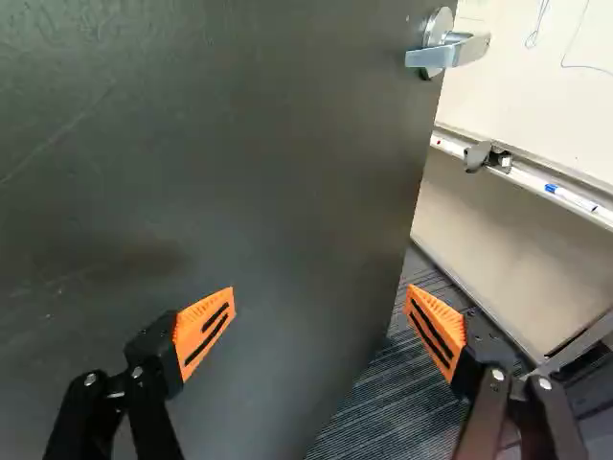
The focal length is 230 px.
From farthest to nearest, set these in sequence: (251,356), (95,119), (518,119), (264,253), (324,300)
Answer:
(518,119) → (324,300) → (251,356) → (264,253) → (95,119)

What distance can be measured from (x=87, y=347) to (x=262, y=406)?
1.081 ft

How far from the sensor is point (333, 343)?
52.8 cm

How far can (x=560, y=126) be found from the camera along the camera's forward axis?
558mm

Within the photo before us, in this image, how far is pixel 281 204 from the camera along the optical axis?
0.238 meters

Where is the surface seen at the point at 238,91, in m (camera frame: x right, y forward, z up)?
(-0.055, 0.164, 0.106)

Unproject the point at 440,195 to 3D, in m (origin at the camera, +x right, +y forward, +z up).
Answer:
(0.631, 1.146, 0.218)

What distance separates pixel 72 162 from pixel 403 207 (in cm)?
50.9

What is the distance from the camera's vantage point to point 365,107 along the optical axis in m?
0.274

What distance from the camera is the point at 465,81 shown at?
0.757m

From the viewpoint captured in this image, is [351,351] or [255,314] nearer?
[255,314]

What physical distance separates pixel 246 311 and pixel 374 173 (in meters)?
0.270

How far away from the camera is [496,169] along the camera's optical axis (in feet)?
2.269

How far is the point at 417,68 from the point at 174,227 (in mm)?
374

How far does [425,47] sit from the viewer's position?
0.306 metres

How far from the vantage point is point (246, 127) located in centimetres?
17.9

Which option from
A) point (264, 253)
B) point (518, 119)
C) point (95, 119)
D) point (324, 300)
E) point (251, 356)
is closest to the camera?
point (95, 119)

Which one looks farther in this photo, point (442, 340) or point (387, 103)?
point (387, 103)

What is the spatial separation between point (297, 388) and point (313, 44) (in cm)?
56.1

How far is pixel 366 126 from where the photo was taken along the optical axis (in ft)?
0.954

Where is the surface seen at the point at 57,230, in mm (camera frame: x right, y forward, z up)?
(-143, 124, 5)

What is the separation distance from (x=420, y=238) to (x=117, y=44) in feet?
4.710

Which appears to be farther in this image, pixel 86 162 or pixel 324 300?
pixel 324 300
